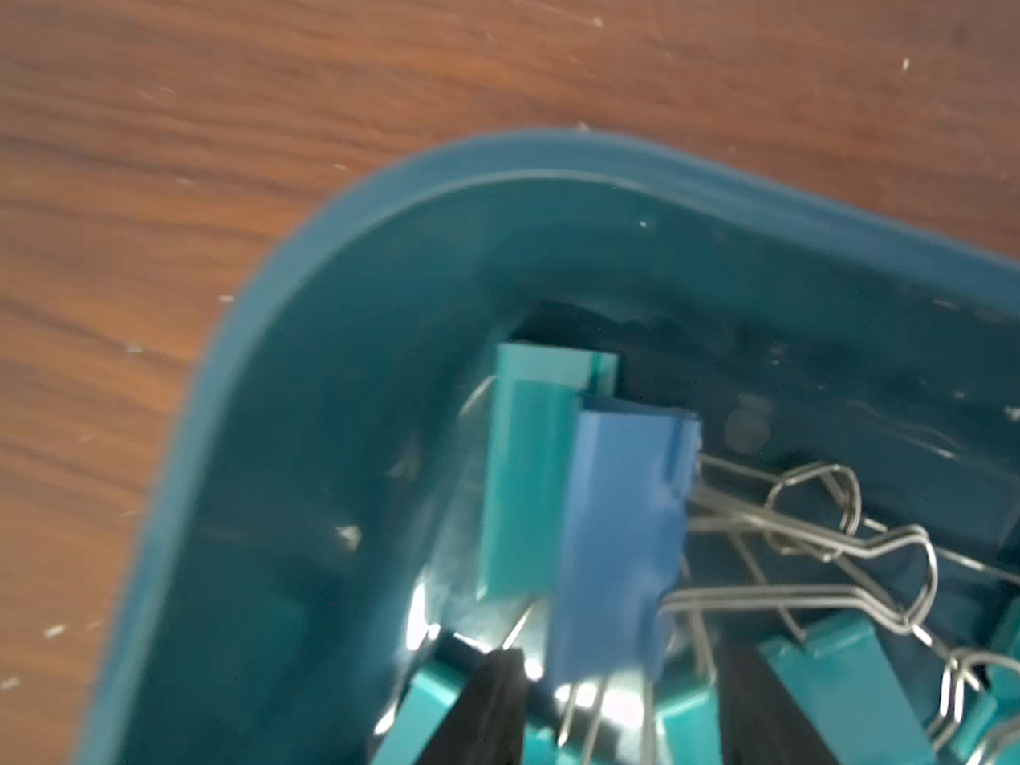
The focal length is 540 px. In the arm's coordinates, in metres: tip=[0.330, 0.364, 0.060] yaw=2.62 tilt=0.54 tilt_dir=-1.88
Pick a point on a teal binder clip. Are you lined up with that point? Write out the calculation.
Teal binder clip: at (543, 381)
Where the gripper would land: (620, 643)
Offset right in the image ≈ -0.016 m
Offset up in the image ≈ 0.051 m
Image right, in the arm's axes = (cos(yaw), sin(yaw)) = (cos(2.62), sin(2.62)) = (-0.867, 0.498)
Image up, in the arm's axes = (-sin(yaw), cos(yaw)) = (-0.498, -0.867)
Move = offset right · image right + offset up · image up = -0.016 · (-0.867, 0.498) + 0.051 · (-0.498, -0.867) = (-0.012, -0.052) m
Goal = tip + move = (0.330, 0.364) + (-0.012, -0.052) = (0.318, 0.312) m
Distance to move = √((-0.012)² + (-0.052)²) = 0.053 m
Lined up (within 0.02 m)? 0.053 ≥ 0.02, so no
